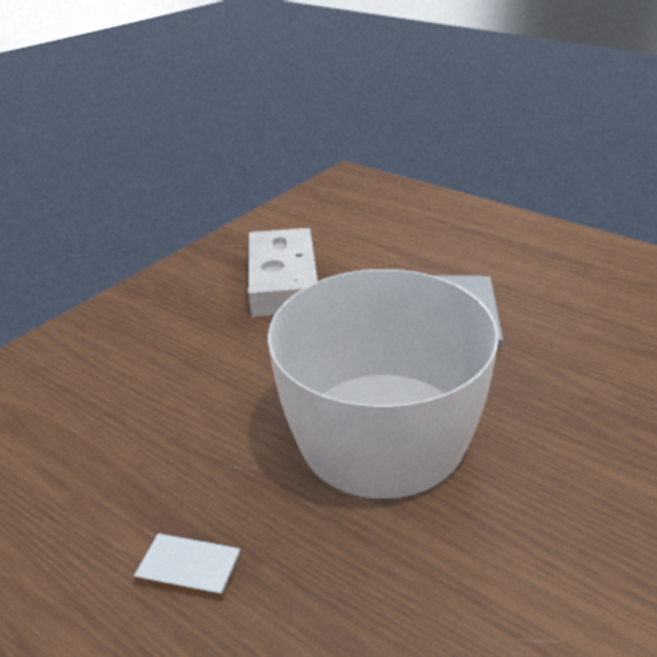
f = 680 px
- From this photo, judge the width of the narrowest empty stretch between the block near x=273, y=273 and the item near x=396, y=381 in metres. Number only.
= 0.11
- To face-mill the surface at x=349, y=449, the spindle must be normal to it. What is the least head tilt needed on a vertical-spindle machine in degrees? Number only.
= 83
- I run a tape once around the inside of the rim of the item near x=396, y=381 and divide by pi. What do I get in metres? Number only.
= 0.16
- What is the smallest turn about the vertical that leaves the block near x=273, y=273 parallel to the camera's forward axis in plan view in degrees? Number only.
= 3
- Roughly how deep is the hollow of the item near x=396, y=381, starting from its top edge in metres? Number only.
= 0.10
